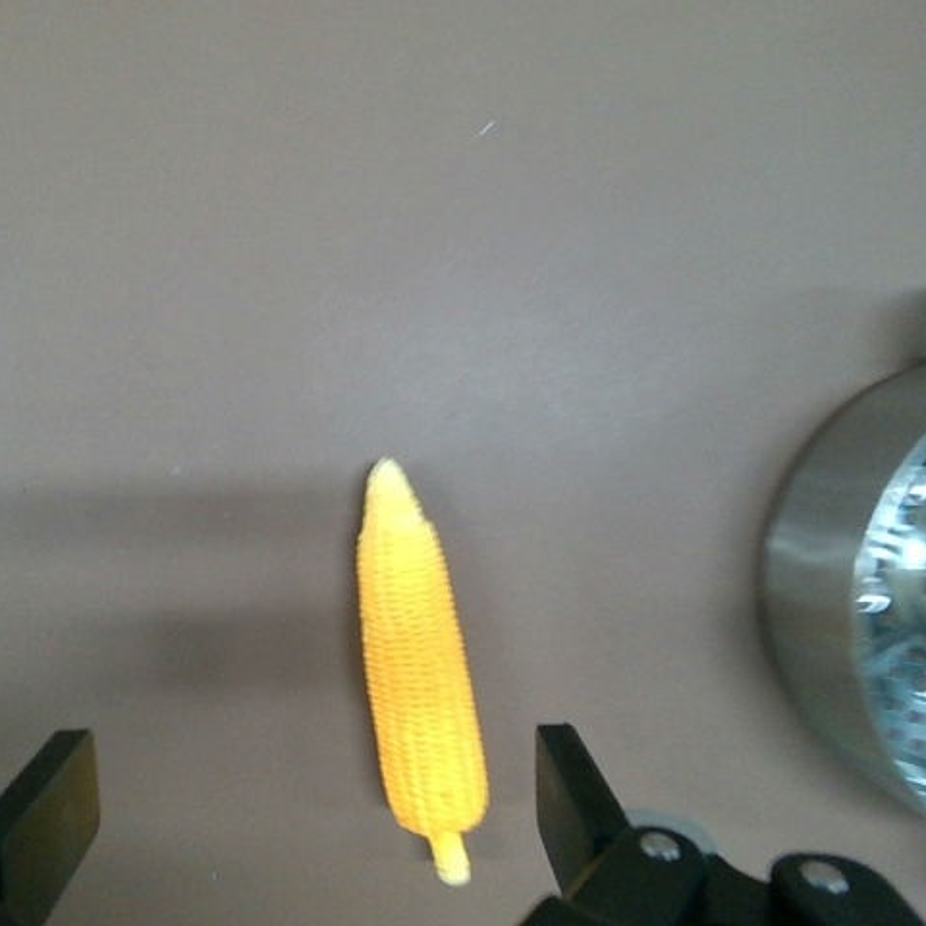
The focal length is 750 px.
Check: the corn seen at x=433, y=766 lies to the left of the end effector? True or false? false
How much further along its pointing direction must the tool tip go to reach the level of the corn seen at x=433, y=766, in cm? 16.6 centimetres
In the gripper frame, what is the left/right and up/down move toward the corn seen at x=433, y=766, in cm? 4.2 centimetres to the right and 9.7 centimetres down
